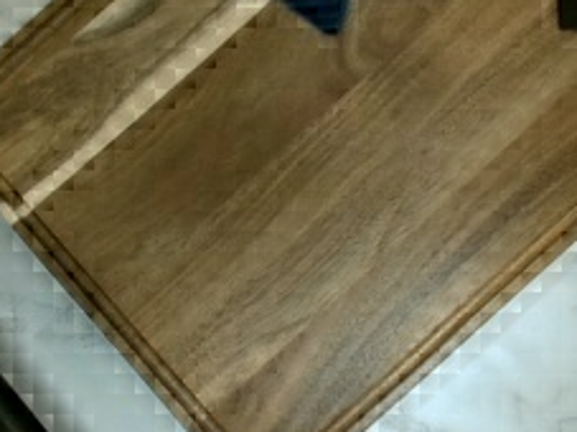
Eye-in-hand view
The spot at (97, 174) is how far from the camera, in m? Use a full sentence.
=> The estimated depth of the spot at (97, 174) from the camera is 0.465 m.
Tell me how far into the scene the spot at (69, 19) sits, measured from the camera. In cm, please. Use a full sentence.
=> The camera sees the spot at (69, 19) at a depth of 48.0 cm.
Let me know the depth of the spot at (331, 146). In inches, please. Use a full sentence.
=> Relative to the camera, the spot at (331, 146) sits at a depth of 18.1 in.
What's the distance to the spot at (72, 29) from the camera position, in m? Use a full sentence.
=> The spot at (72, 29) lies at roughly 0.479 m from the camera.
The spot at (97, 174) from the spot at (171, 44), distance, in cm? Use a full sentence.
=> Taking depth into account, the spot at (97, 174) and the spot at (171, 44) are 8.9 cm apart.
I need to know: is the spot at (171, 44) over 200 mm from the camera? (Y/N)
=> Y
